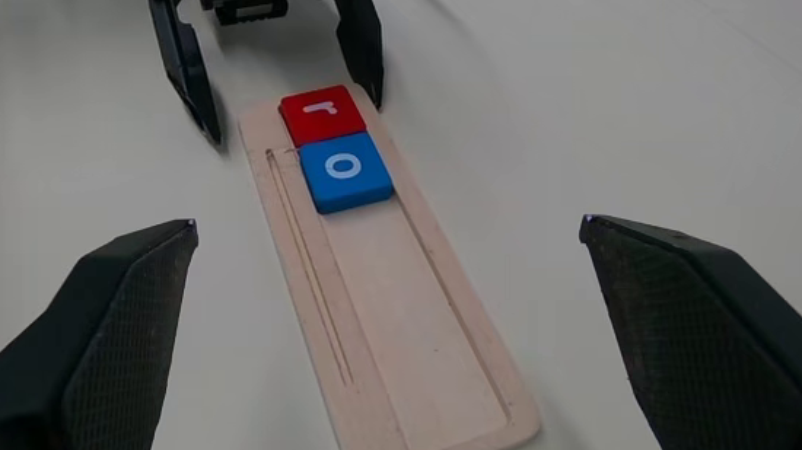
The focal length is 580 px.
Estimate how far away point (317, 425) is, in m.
0.175
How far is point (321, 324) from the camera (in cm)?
19.3
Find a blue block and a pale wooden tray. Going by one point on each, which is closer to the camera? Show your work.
Blue block: at (346, 172), depth: about 22.5 cm
Pale wooden tray: at (423, 391), depth: about 17.9 cm
Comparison: 17.9 < 22.5
Answer: pale wooden tray
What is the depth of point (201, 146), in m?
0.247
